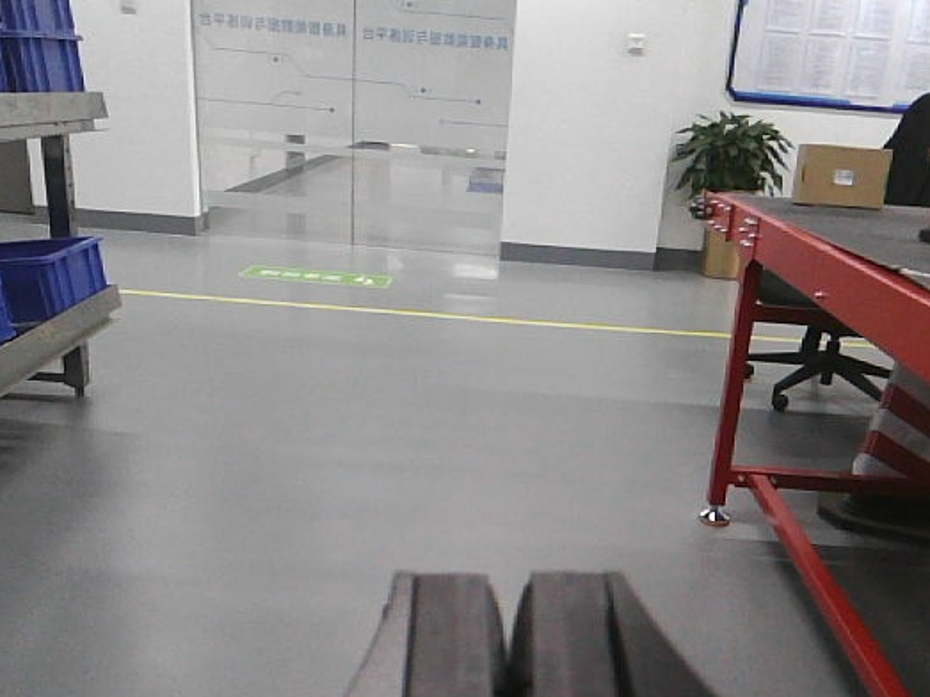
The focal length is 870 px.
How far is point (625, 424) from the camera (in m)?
2.802
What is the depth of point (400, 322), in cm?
377.9
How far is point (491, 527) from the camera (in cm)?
208.4
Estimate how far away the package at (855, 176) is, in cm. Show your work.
Real size ≈ 23.7 cm
Opposite edges: (796, 172), (887, 179)
Apparent size = √((887 − 796)² + (179 − 172)²) = 91 px
Depth = focal length × real size ÷ apparent size = 870 × 23.7 ÷ 91 = 226.6 cm
